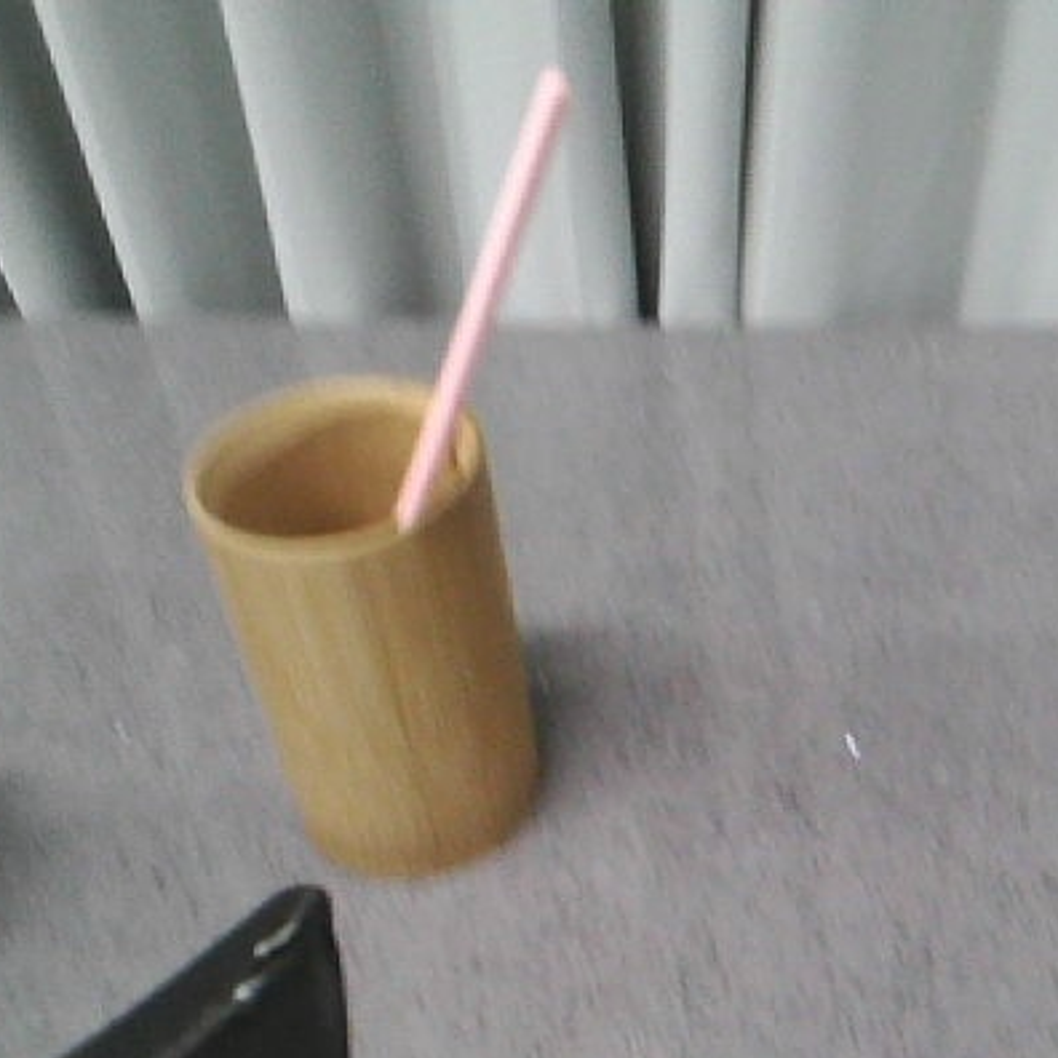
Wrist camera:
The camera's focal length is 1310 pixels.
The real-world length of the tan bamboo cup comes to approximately 14.9 cm.
